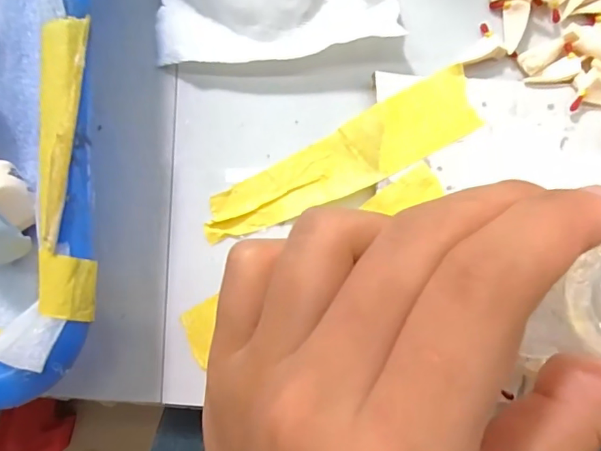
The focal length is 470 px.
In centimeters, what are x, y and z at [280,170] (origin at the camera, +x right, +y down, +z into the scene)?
(-0.6, -1.6, 14.3)

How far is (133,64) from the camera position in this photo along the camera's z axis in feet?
0.479

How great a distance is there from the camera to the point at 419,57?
5.85 inches

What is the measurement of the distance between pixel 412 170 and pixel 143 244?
0.080m

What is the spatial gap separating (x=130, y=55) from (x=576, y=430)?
15.2 cm

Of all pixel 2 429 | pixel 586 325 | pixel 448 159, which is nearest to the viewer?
pixel 586 325

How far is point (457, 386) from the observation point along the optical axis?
0.078 metres

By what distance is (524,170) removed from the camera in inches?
5.48

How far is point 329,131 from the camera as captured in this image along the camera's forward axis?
0.144 m

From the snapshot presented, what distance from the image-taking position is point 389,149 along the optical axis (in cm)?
13.9

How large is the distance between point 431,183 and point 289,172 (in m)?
0.041

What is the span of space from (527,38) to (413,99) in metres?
0.039

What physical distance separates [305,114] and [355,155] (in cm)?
2.0

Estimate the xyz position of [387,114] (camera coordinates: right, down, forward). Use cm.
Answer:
(2.4, -3.1, 14.0)

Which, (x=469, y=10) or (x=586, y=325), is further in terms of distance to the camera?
(x=469, y=10)

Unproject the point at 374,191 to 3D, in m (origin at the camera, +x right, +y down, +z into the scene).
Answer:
(0.021, -0.009, 0.138)

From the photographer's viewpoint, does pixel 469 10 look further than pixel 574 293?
Yes

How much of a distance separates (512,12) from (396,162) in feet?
0.178

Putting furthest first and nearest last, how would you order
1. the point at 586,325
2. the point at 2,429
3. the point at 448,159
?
the point at 2,429 → the point at 448,159 → the point at 586,325

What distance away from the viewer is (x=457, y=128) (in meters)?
0.141

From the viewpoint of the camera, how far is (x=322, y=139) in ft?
0.473

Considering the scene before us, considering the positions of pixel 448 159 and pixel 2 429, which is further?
pixel 2 429

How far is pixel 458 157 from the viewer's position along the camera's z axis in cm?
14.0
